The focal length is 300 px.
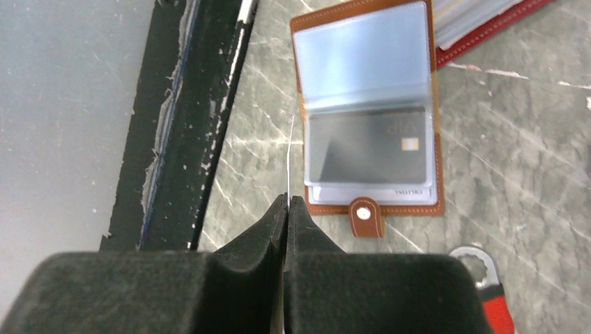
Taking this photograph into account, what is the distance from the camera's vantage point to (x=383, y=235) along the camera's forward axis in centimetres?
22.2

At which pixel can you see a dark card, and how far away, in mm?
[366, 149], 222 mm

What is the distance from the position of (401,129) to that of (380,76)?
0.04 m

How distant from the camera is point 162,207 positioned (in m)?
0.32

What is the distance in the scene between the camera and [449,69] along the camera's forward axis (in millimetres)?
212

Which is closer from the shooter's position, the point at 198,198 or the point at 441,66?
the point at 441,66

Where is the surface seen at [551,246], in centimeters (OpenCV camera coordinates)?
(15.9, 5.1, 19.0)

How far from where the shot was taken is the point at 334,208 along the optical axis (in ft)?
0.78

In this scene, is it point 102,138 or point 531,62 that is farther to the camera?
point 102,138

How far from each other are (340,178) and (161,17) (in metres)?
0.25

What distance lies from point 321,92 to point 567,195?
0.574 feet

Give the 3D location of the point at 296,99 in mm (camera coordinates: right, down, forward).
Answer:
(-4, -56, 258)

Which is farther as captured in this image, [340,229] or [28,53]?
[28,53]

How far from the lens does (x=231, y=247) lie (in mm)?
84

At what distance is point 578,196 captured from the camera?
0.605 feet

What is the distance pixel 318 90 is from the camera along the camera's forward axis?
0.775 ft

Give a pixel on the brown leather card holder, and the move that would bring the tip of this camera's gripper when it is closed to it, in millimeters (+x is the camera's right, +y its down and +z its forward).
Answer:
(390, 207), offset (71, 12, 72)

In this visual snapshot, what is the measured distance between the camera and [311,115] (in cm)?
23.9

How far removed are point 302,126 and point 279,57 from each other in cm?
6.5
